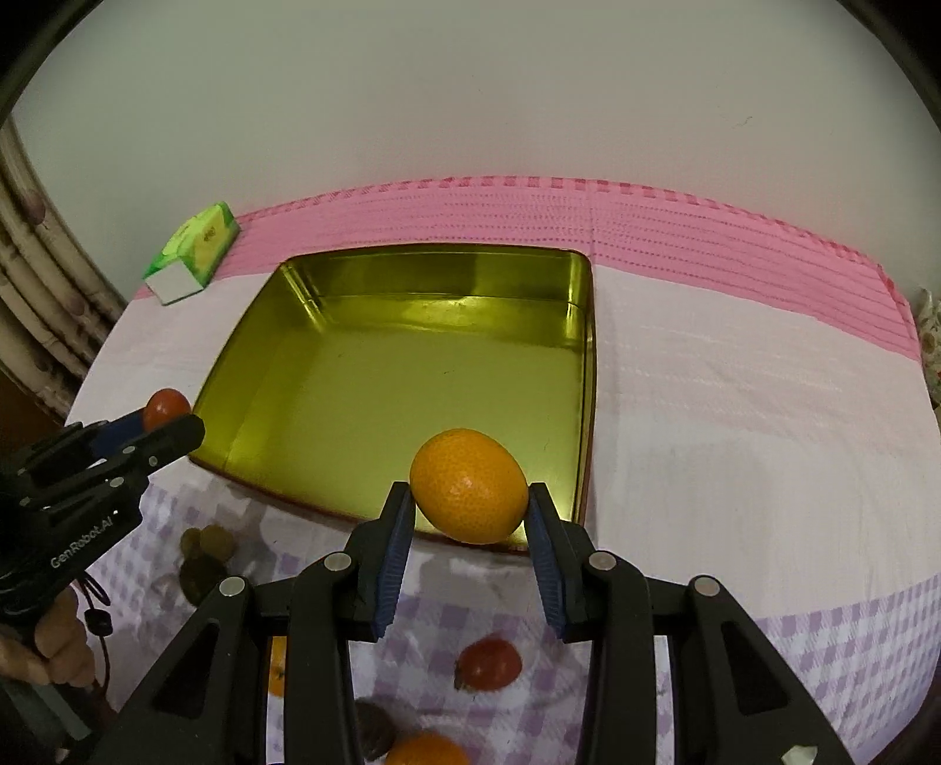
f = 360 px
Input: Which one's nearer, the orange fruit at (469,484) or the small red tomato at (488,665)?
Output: the orange fruit
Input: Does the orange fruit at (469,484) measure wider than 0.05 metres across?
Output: no
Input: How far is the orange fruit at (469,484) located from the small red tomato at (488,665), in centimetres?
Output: roughly 9.3 centimetres
